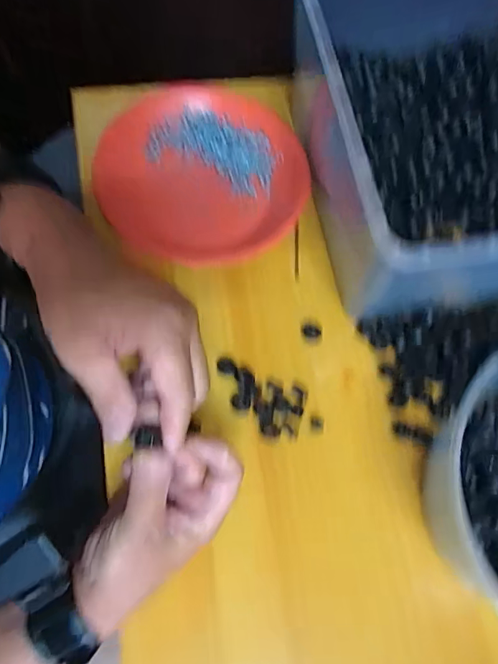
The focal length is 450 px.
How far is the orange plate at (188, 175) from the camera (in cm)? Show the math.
Edges: (92, 175), (310, 175)
Real span ~ 21.3 cm
Apparent span = 310 - 92 = 218 px
Depth = focal length * real span / apparent span = 450 * 21.3 / 218 = 44.0 cm
